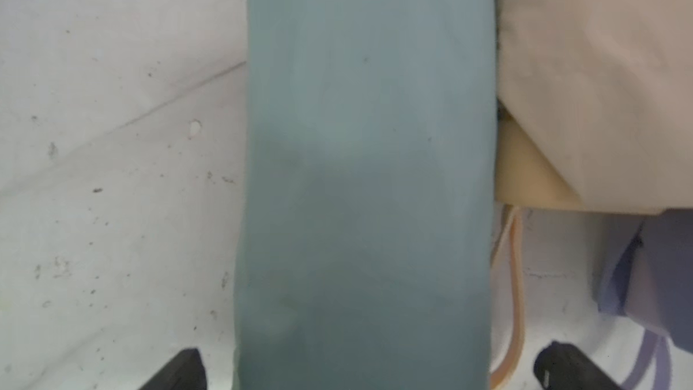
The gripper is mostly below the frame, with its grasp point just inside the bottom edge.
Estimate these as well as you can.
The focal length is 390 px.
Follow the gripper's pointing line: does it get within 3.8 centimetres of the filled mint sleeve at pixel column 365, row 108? no
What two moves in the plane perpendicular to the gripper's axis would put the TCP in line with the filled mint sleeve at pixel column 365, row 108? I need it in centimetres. 0.3 to the left, 5.5 up
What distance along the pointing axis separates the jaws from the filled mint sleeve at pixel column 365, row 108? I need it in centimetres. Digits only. 2.5
